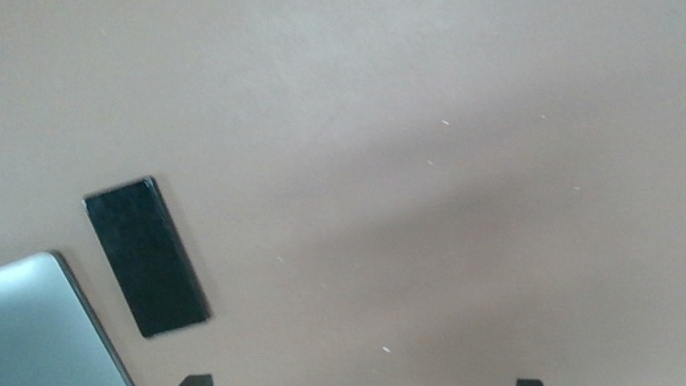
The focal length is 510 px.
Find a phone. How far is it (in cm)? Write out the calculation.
Location: (129, 215)
Edges: (117, 187), (177, 328)
Apparent size = sqrt((177 - 117)^2 + (328 - 187)^2) = 153 px
True size ≈ 15.6 cm
Depth = focal length * true size / apparent size = 510 * 15.6 / 153 = 52.0 cm
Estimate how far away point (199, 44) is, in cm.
47.0
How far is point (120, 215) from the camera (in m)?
0.500
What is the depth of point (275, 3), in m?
0.464
